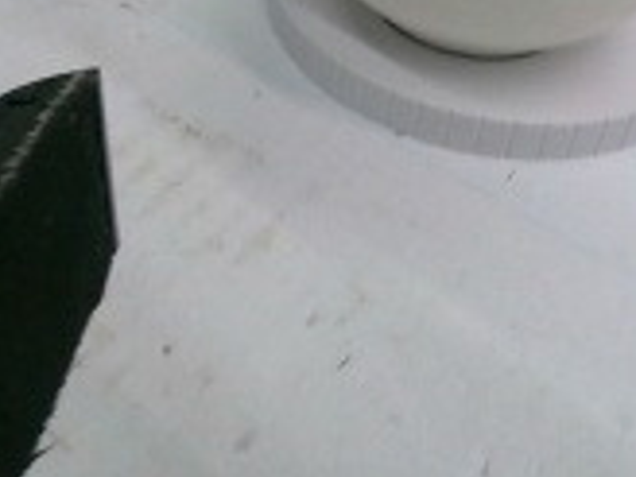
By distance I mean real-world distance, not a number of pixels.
<question>Work out how far the point at (300, 188) is from the point at (145, 467). Round it.</question>
<answer>4 in</answer>
<question>Give me the direct distance from the point at (32, 416) to the point at (432, 145). Round it.</question>
<answer>8 in</answer>
<question>From this vantage point, how far off is the point at (126, 118)? Round it.</question>
<answer>11 in</answer>
<question>I want the one farther from the camera, the point at (145, 467) or the point at (634, 95).</question>
<answer>The point at (634, 95)</answer>
<question>If you stretched a string from the point at (126, 118) straight to the point at (634, 95), how long would it be? Round it.</question>
<answer>7 in</answer>
<question>From the camera's point of view, is the point at (32, 416) or the point at (432, 145) farther away?</question>
<answer>The point at (432, 145)</answer>
<question>Along the viewing direction, how far away is the point at (323, 176)? Round it.</question>
<answer>10 in</answer>
